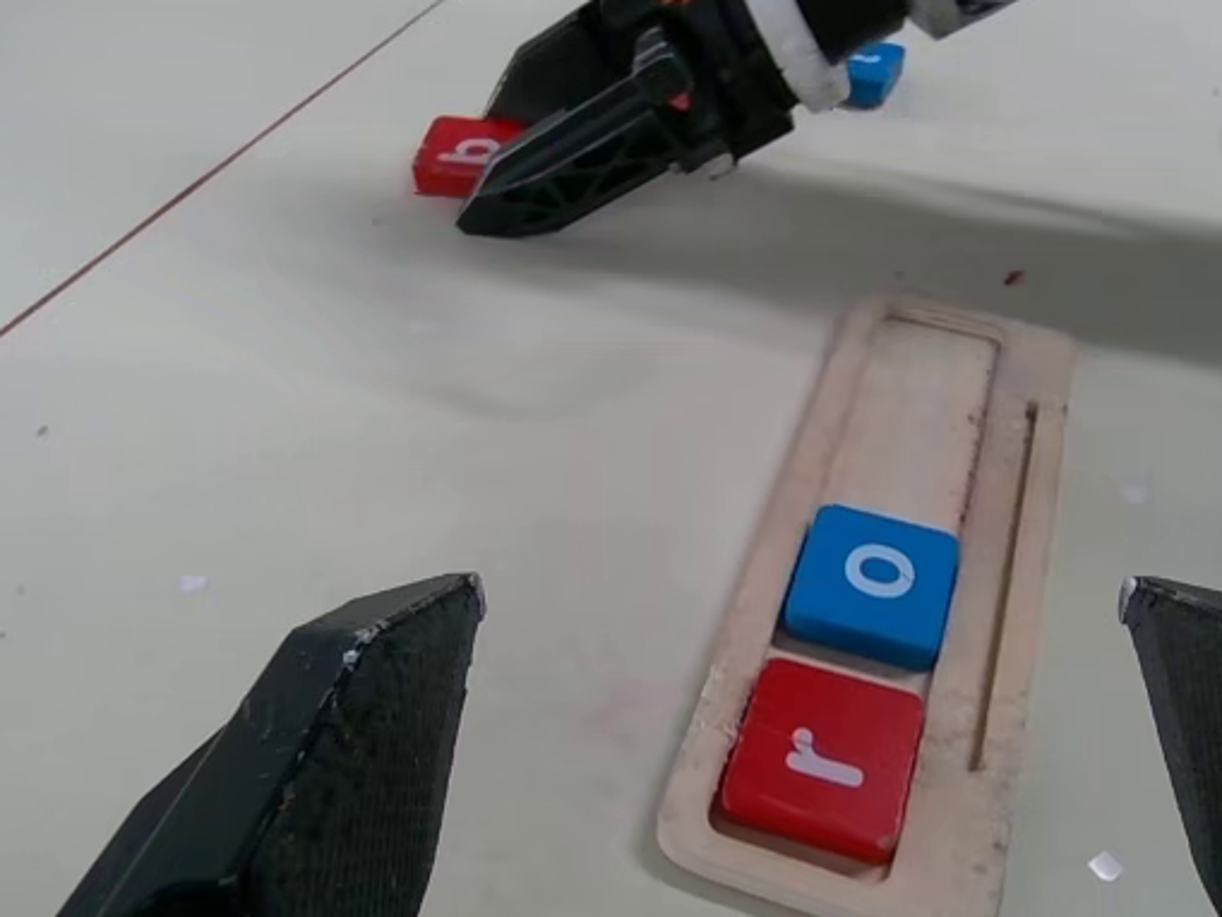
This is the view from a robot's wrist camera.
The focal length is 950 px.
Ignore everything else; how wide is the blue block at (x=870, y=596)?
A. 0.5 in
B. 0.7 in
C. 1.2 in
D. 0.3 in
C

